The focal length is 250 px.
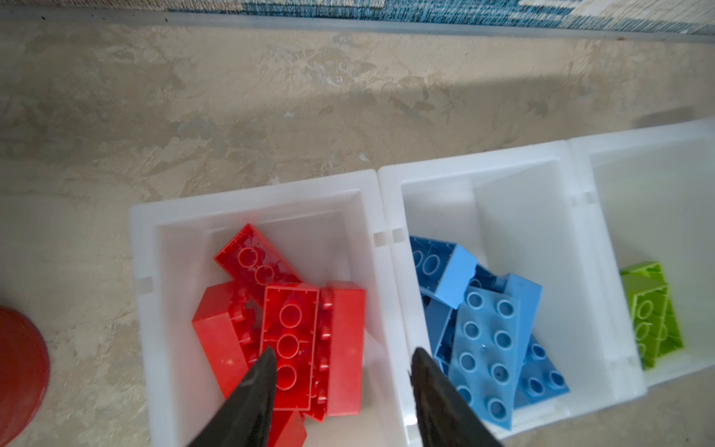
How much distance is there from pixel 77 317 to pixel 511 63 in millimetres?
415

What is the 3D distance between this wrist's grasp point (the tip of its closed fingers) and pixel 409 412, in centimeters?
5.9

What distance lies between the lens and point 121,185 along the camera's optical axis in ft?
0.62

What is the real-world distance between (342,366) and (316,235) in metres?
0.09

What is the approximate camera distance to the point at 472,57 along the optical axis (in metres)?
0.24

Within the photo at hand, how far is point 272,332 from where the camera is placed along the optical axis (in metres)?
0.15

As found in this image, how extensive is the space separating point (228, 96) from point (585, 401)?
0.32 meters

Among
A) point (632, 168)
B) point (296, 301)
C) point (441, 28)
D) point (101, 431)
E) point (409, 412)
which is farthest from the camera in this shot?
point (441, 28)

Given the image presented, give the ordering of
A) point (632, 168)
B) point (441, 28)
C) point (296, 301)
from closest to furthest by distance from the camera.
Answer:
point (296, 301), point (632, 168), point (441, 28)

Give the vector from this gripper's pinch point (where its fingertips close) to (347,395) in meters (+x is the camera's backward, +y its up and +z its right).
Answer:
(-0.045, -0.043, 0.003)

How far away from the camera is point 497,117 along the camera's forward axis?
0.24 metres

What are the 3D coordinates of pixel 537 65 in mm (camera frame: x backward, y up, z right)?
(-249, 141, 194)

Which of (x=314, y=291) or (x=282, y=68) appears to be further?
(x=282, y=68)

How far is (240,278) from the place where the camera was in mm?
170

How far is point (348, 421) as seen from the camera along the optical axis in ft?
0.62

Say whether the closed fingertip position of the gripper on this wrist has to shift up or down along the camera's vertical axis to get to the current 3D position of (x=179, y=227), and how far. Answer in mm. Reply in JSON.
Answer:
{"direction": "up", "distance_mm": 46}

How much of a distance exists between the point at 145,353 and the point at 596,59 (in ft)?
1.43

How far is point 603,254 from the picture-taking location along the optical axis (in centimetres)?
14.6

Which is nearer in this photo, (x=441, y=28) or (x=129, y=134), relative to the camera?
(x=129, y=134)

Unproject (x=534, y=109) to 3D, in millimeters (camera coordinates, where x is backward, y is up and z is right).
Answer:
(-243, 97, 187)

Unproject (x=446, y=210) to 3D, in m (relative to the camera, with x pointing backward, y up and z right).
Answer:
(-0.214, 0.004, 0.089)

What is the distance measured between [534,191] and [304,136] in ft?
0.56

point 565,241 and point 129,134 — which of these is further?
point 129,134

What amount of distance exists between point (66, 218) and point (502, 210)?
321 mm

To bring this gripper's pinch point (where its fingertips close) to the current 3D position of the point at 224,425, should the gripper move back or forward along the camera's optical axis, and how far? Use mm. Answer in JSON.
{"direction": "back", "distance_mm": 33}

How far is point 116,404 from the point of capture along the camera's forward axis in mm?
174

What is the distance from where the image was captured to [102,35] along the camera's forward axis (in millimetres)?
197
